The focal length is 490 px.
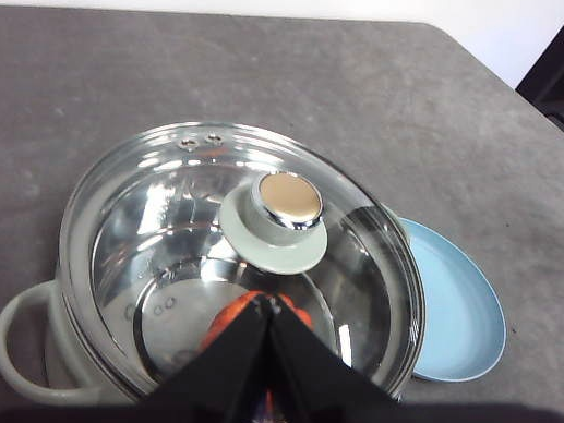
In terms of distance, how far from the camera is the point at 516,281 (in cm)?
62.8

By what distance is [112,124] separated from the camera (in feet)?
1.875

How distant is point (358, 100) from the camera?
2.663 feet

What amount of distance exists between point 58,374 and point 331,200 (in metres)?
0.234

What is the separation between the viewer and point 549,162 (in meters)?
0.880

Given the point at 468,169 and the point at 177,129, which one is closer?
the point at 177,129

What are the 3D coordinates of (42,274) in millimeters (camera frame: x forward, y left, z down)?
(420, 205, 54)

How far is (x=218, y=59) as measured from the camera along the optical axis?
0.752 metres

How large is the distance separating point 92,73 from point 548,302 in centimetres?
63.5

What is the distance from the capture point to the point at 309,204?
11.33 inches

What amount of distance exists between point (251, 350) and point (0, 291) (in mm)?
375

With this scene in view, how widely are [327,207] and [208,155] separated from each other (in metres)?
0.106

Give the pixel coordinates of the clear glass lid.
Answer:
(236, 253)

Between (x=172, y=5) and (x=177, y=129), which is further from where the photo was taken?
(x=172, y=5)

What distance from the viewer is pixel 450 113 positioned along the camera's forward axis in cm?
88.7

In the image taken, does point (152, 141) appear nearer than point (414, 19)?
Yes

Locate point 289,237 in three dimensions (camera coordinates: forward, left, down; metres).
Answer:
(0.278, -0.004, 0.014)

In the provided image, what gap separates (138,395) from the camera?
0.794 ft
